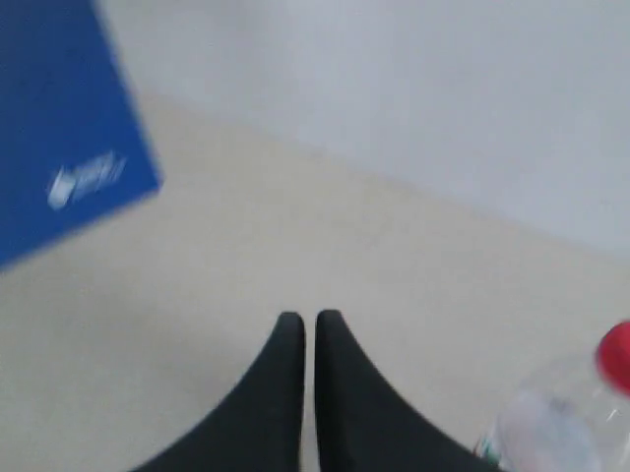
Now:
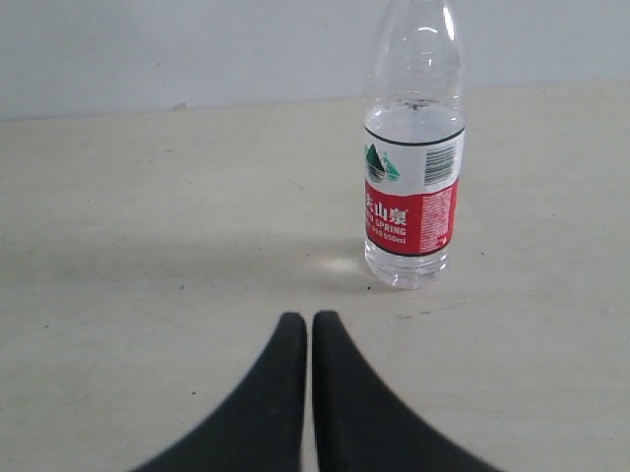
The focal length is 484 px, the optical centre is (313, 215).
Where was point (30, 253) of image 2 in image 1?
[160, 302]
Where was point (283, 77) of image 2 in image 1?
[440, 170]
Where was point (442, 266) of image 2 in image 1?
out of view
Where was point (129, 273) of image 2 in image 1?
[237, 372]
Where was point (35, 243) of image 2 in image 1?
[167, 291]
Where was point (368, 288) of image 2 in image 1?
out of view
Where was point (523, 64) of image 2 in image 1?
out of view
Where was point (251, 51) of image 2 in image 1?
[418, 138]
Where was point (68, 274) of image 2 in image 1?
[186, 348]
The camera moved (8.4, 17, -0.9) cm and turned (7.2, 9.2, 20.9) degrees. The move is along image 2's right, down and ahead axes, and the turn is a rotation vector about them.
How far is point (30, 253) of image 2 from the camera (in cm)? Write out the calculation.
Match in image 1: (160, 302)
Lens distortion: small
Without the rotation = (160, 302) rotated by (-7.2, -9.2, -20.9) degrees = (121, 443)
Parallax in y = 443 − 253 = 190 px
Pixels from centre = 443 − 215 = 228 px
Depth = (focal length × move down − pixels from centre × move ahead) ÷ parallax = (484 × 17 − 228 × (-0.9)) ÷ 190 = (8228 − (-205.2)) ÷ 190 = 8433.2 ÷ 190 = 44.4 cm
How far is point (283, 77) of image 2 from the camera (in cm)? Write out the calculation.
Match in image 1: (440, 170)
Lens distortion: small
Without the rotation = (440, 170) rotated by (-7.2, -9.2, -20.9) degrees = (348, 203)
Parallax in y = 203 − 77 = 126 px
Pixels from centre = 203 − 215 = -12 px
Depth = (focal length × move down − pixels from centre × move ahead) ÷ parallax = (484 × 17 − (-12) × (-0.9)) ÷ 126 = (8228 − 10.8) ÷ 126 = 8217.2 ÷ 126 = 65.2 cm
